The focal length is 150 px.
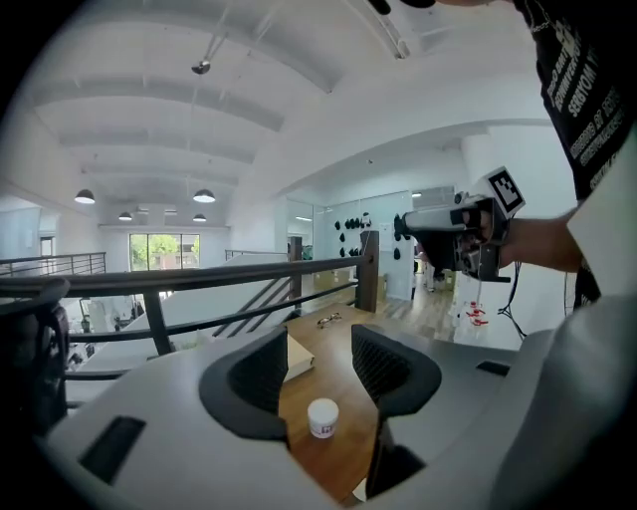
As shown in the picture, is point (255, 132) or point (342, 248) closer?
point (255, 132)

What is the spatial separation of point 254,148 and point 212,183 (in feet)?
7.236

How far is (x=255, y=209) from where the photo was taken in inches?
156.75

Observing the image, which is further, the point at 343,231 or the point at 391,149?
the point at 343,231

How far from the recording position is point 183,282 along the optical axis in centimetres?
44.5

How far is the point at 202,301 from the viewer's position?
4.809 ft

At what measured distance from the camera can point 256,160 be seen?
351.9 centimetres

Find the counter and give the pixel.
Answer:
(342, 453)

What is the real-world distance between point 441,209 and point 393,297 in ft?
11.799

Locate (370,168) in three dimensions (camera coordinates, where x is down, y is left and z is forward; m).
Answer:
(-1.960, -1.163, 3.111)

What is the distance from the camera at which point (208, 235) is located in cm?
525.5

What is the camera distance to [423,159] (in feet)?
7.834

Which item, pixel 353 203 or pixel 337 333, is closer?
pixel 337 333

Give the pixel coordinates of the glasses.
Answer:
(327, 320)

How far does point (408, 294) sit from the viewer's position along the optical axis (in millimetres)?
2990

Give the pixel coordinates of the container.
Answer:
[323, 417]

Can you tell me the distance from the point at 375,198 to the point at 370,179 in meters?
0.502

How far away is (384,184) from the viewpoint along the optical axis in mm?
3199

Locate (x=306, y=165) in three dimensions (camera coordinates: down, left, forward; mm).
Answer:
(-1342, 216, 2101)

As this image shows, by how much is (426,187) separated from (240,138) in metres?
4.357
